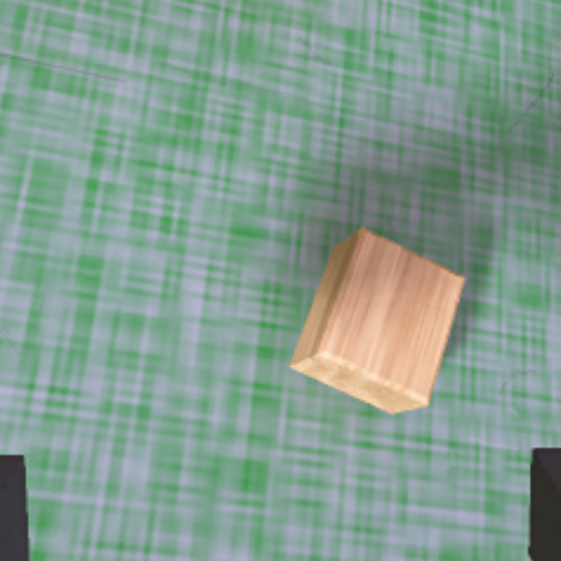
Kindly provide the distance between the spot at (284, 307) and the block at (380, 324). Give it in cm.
2.5 centimeters

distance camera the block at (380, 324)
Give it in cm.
19.1 centimeters

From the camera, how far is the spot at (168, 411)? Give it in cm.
19.6 centimeters

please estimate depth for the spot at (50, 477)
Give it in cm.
18.6 centimeters

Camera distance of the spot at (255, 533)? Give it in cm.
19.6 centimeters

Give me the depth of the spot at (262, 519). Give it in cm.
19.7 centimeters

